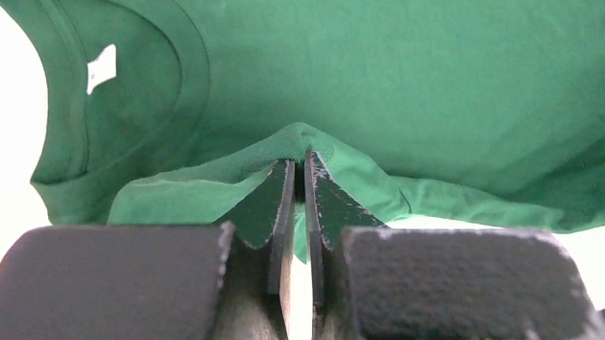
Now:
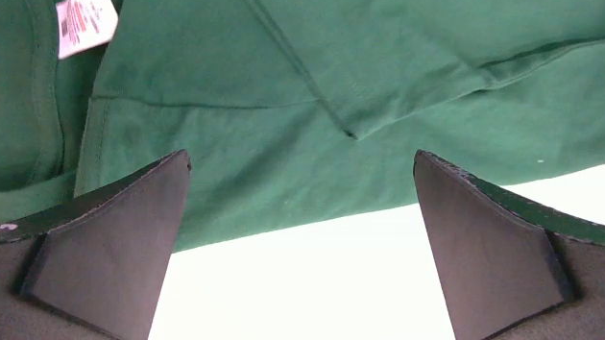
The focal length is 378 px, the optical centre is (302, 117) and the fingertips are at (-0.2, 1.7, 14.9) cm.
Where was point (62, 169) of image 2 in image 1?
[86, 171]
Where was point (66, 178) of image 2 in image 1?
[88, 176]
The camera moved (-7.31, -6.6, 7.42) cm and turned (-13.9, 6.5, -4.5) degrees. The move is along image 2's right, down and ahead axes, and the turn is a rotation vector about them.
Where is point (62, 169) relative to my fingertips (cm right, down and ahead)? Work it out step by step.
Same point in image 1: (86, 171)
Lens distortion: small
Corrected for the turn = (86, 171) rotated by (13.9, -6.5, 4.5) degrees = (25, 59)
Disparity in y = 59 - 169 = -110 px
Pixels from centre = 59 - 117 = -58 px
Depth = (focal length × move down - pixels from centre × move ahead) / disparity = (378 × (-6.6) - (-58) × 7.42) / (-110) = (-2494.8 - (-430.36)) / (-110) = -2064.44 / (-110) = 18.8 cm
Right of the camera = (x - centre x) × depth / focal length = (62 - 302) × 18.8 / 378 = -11.9 cm
Down from the camera = (y - centre y) × depth / focal length = (169 - 117) × 18.8 / 378 = 2.6 cm
From the fingertips = (right, down, depth) - fingertips = (-11.9, 2.6, 18.8) - (-0.2, 1.7, 14.9) = (-11.7, 0.9, 3.9) cm
Would the fingertips close on that exact spot? no
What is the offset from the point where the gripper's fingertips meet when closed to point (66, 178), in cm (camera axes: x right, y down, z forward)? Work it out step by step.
Same point in image 1: (88, 176)
Lens distortion: small
Corrected for the turn = (88, 176) rotated by (13.9, -6.5, 4.5) degrees = (27, 65)
Disparity in y = 65 - 178 = -113 px
Pixels from centre = 65 - 117 = -52 px
Depth = (focal length × move down - pixels from centre × move ahead) / disparity = (378 × (-6.6) - (-52) × 7.42) / (-113) = (-2494.8 - (-385.84)) / (-113) = -2108.96 / (-113) = 18.7 cm
Right of the camera = (x - centre x) × depth / focal length = (66 - 302) × 18.7 / 378 = -11.7 cm
Down from the camera = (y - centre y) × depth / focal length = (178 - 117) × 18.7 / 378 = 3.0 cm
From the fingertips = (right, down, depth) - fingertips = (-11.7, 3.0, 18.7) - (-0.2, 1.7, 14.9) = (-11.5, 1.3, 3.8) cm
Would the fingertips close on that exact spot? no
